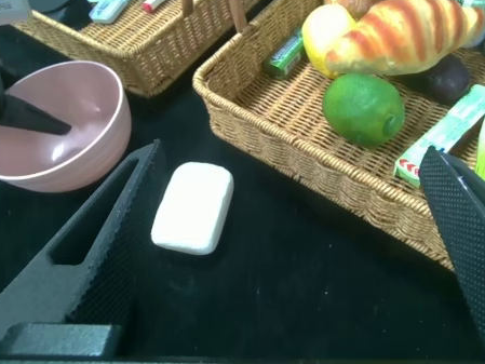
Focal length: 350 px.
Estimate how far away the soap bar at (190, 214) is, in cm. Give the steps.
Physical span ≈ 8.7 cm
Opposite edges: (180, 252), (206, 163)
Span in the image = √((206 − 180)² + (252 − 163)²) = 93 px
Distance from the camera = focal length × physical span / span in the image = 350 × 8.7 / 93 = 32.7 cm
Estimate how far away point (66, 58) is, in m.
0.495
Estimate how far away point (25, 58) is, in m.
0.508
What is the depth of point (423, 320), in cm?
27.0
